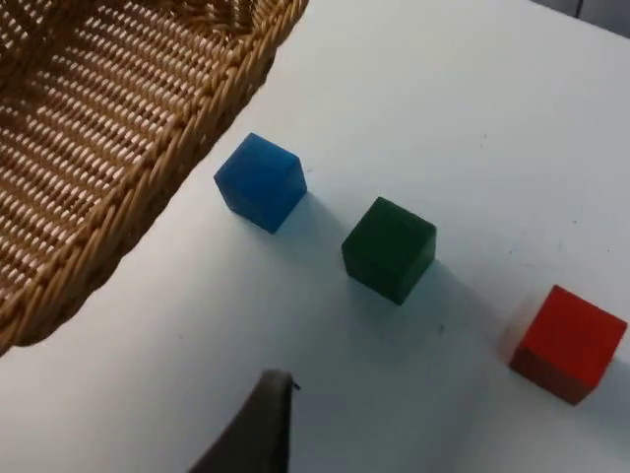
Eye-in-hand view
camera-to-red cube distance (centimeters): 36.3
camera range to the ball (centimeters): not visible
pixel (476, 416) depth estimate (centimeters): 40.0
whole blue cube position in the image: (261, 181)
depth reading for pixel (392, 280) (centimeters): 40.3
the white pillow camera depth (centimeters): not in this picture
